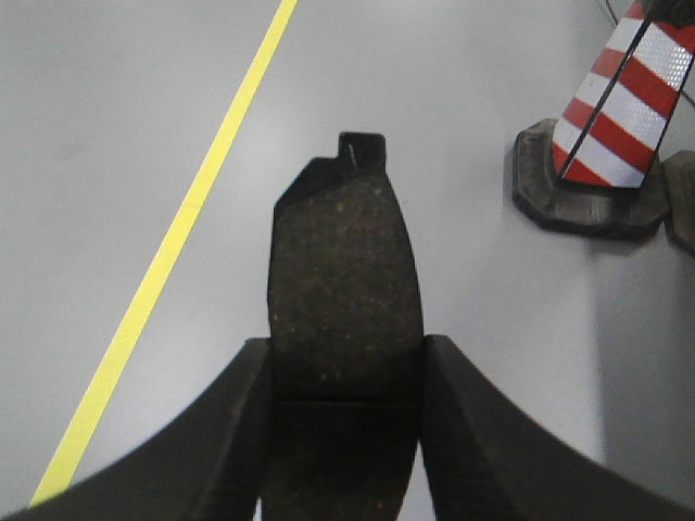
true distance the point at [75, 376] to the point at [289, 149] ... 0.77 m
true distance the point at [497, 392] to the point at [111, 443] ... 1.09 m
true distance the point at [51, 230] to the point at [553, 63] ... 1.55 m
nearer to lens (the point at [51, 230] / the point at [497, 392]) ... The point at [497, 392]
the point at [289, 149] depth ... 1.49 m
